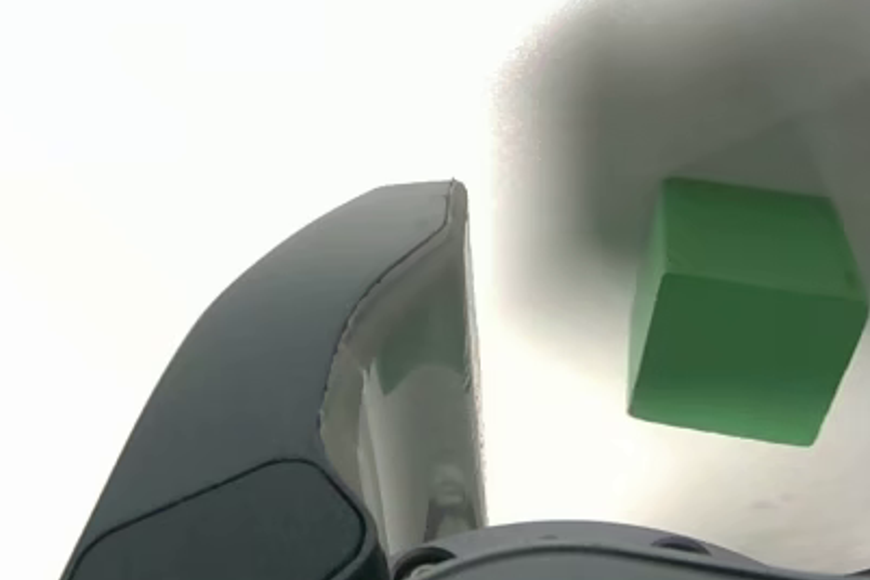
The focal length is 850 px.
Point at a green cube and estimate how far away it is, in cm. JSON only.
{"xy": [745, 310], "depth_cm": 16.4}
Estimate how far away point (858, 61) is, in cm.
17.2
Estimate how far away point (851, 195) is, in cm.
18.9
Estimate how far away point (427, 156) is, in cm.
20.4
